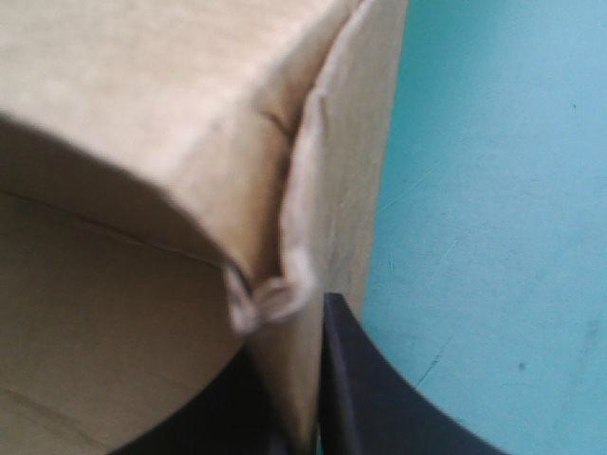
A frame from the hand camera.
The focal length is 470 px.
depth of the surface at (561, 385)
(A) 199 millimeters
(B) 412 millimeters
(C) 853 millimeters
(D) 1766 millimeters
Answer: (A) 199 millimeters
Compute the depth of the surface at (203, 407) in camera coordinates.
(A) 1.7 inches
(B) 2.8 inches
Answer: (B) 2.8 inches
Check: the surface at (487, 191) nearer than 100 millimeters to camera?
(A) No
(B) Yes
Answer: (A) No
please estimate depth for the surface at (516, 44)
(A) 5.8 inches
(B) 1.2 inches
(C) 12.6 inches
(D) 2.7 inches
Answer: (C) 12.6 inches
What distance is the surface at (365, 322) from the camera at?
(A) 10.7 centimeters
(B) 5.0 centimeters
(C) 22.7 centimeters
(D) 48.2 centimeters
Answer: (C) 22.7 centimeters
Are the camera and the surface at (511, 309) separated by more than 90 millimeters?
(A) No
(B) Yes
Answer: (B) Yes
